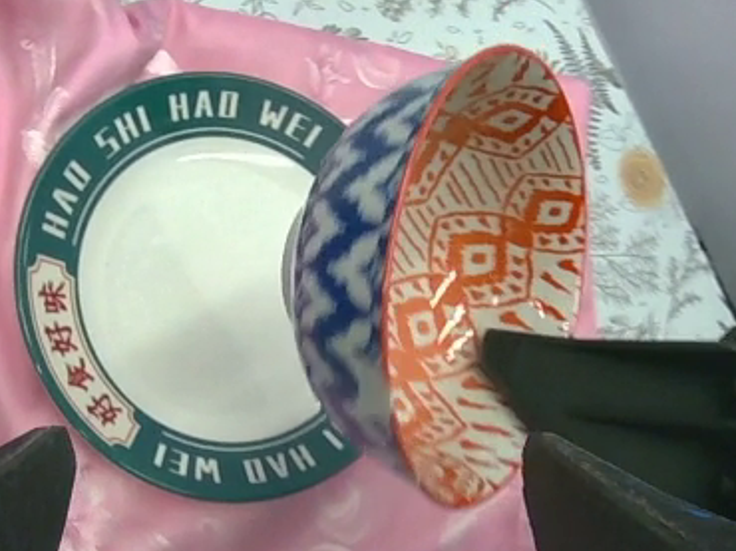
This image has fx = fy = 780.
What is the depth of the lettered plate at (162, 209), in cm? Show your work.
True span ≈ 19.0 cm
Edge pixels: (173, 76), (191, 496)
Apparent span = √((191 − 173)² + (496 − 76)²) = 420 px
Depth = focal length × true span ÷ apparent span = 780 × 19.0 ÷ 420 = 35.3 cm
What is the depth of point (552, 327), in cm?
24.4
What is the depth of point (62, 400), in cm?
32.1
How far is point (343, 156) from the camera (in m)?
0.177
